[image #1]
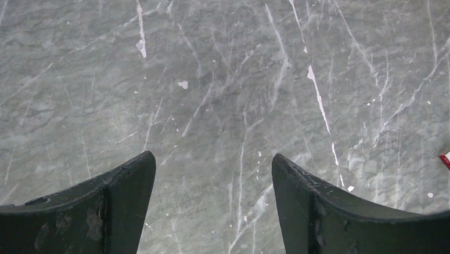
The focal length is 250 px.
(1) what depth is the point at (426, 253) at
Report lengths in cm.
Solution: 4.2
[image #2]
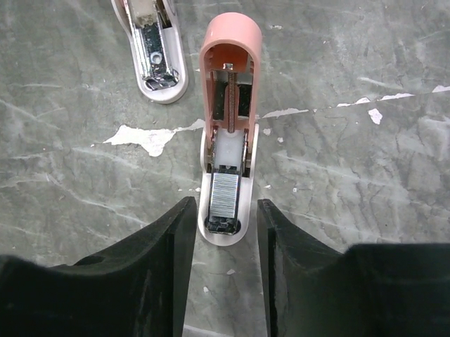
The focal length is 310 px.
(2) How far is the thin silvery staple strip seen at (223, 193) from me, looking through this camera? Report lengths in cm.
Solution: 15.5
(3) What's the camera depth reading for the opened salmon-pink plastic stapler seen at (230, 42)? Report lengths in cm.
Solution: 10.2
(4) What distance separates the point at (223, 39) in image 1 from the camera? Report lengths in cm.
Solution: 35.2
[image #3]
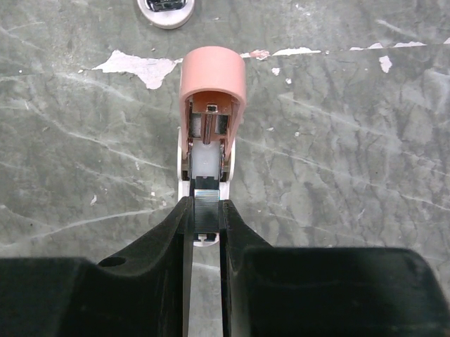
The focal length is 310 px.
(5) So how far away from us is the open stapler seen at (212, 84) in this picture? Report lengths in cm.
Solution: 10.3
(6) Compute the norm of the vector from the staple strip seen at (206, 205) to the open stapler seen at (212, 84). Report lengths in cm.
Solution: 6.5
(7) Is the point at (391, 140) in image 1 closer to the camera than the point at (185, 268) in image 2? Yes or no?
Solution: No.
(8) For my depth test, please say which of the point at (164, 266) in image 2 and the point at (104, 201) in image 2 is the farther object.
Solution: point at (104, 201) in image 2
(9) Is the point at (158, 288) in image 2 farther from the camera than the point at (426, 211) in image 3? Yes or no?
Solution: No.
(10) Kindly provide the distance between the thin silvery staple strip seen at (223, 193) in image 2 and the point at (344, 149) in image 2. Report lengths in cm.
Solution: 7.2
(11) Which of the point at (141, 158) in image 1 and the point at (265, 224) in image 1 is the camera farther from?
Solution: point at (265, 224) in image 1
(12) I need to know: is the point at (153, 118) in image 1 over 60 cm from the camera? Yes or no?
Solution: No.
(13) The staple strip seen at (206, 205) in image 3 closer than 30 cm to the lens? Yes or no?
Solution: Yes.
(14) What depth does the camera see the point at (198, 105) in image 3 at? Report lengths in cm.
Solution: 12.1
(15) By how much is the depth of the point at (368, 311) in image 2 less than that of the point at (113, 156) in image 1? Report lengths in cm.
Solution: 27.7
